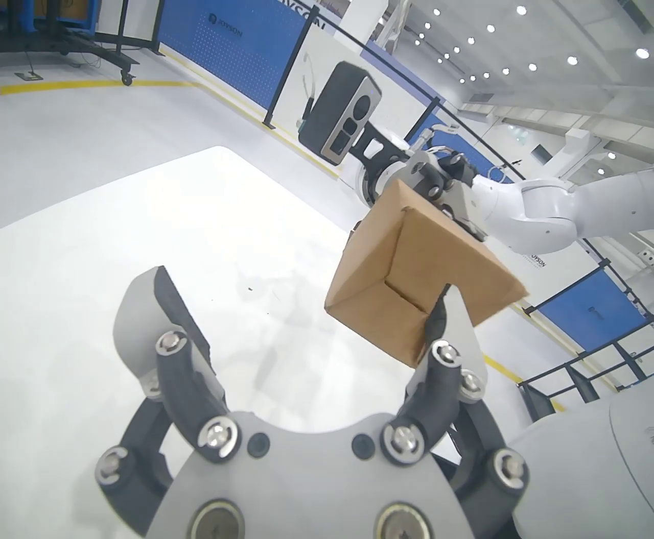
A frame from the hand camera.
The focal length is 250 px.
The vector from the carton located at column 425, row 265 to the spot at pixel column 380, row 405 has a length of 31 centimeters.
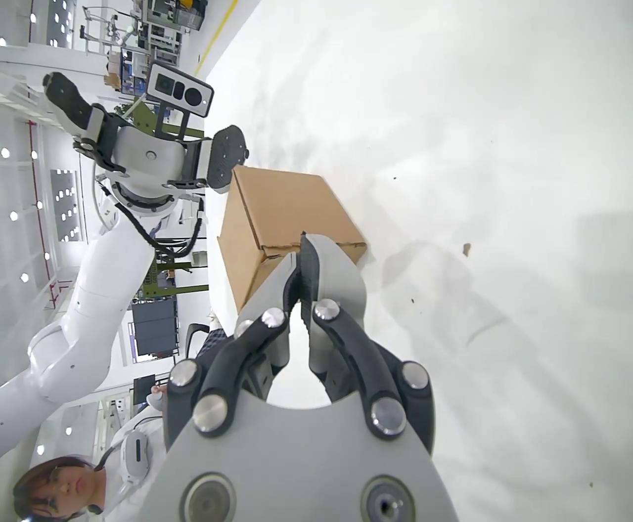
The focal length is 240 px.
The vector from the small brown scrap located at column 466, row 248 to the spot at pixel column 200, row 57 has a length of 367 centimeters.
